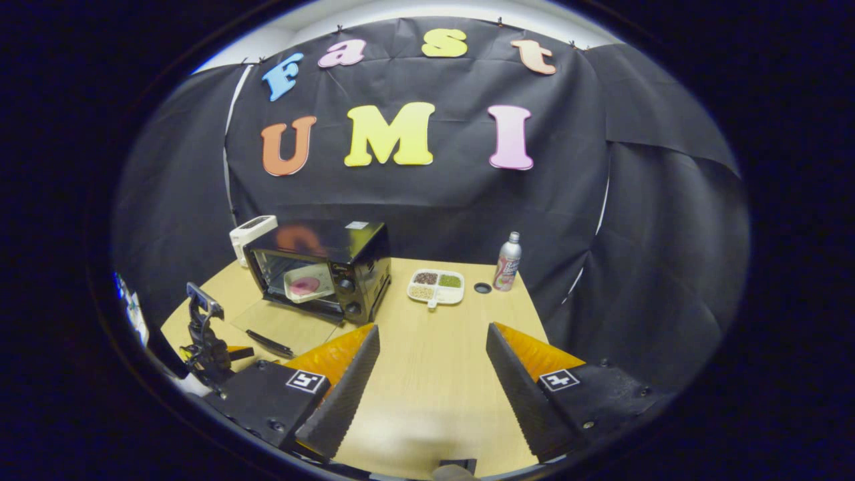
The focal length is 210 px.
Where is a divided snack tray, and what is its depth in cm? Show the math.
Location: (425, 291)
Edge pixels: (408, 286), (463, 292)
Span in the image = √((463 - 408)² + (292 - 286)²) = 55 px
Real span ≈ 15.7 cm
Depth = focal length × real span / span in the image = 210 × 15.7 / 55 = 59.9 cm
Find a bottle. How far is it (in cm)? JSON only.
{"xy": [511, 251], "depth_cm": 53.8}
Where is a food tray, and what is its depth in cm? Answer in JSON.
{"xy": [304, 289], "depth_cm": 44.8}
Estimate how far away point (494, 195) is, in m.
0.71
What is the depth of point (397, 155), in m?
0.70
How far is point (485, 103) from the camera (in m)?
0.59
